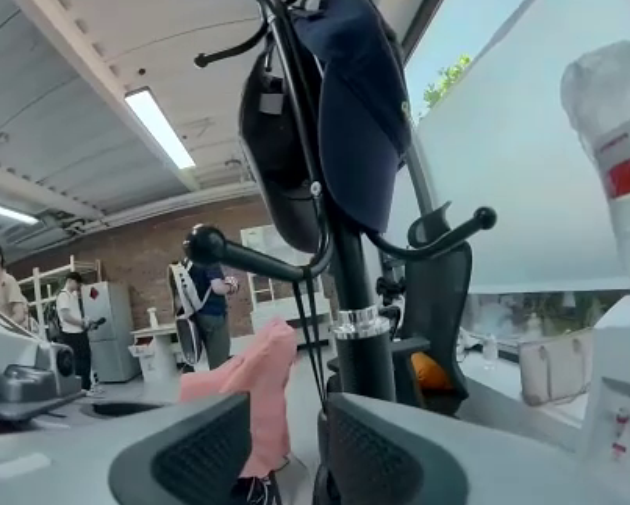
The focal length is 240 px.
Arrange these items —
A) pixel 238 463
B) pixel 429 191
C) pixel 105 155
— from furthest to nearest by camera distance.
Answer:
pixel 105 155 → pixel 429 191 → pixel 238 463

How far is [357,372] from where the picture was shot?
18.6 centimetres

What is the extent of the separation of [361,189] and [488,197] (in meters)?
1.413

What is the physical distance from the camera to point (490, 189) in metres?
1.175

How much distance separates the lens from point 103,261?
3033 millimetres

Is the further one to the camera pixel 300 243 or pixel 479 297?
pixel 479 297

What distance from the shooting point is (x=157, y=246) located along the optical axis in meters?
3.224

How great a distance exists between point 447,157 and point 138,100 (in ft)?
7.216

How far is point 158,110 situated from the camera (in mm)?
1478

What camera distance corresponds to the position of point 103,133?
1.748 meters

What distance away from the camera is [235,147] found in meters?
2.851

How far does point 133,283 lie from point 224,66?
3.287m

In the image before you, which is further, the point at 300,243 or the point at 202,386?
the point at 202,386

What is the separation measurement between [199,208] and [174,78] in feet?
6.890

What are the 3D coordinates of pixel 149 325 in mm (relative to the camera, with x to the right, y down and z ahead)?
(-2572, 1109, 3025)

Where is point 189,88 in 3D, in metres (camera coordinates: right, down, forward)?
(-1.063, -1.495, 1.728)

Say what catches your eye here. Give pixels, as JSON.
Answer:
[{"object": "thin strap", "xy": [318, 380]}]

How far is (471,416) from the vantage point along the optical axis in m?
0.949
